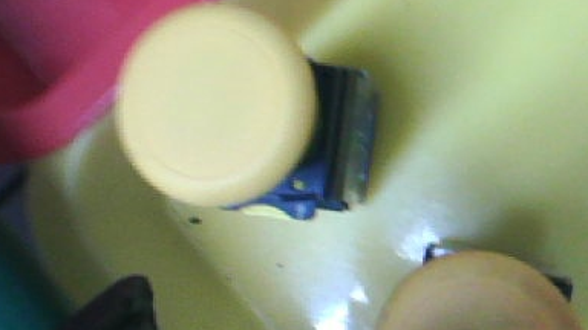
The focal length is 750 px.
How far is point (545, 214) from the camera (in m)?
0.20
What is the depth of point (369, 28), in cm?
21.8
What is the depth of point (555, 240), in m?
0.20
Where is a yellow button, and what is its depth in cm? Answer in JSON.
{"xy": [216, 109], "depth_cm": 13.9}
